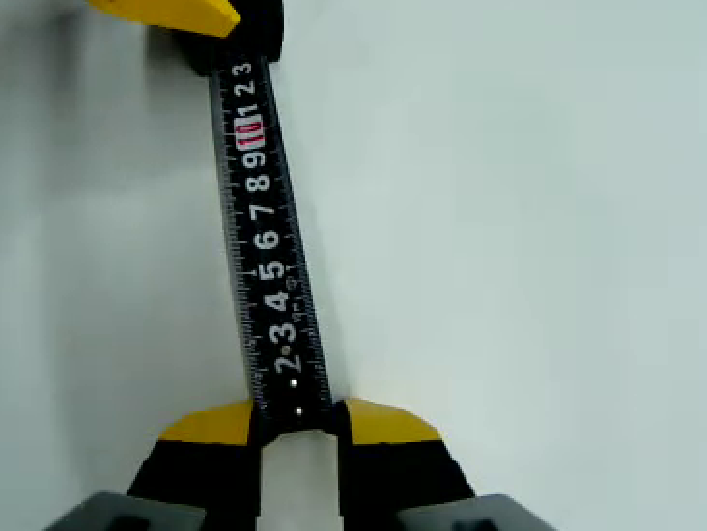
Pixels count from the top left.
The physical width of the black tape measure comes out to 0.9in.
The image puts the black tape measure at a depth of 4.6in.
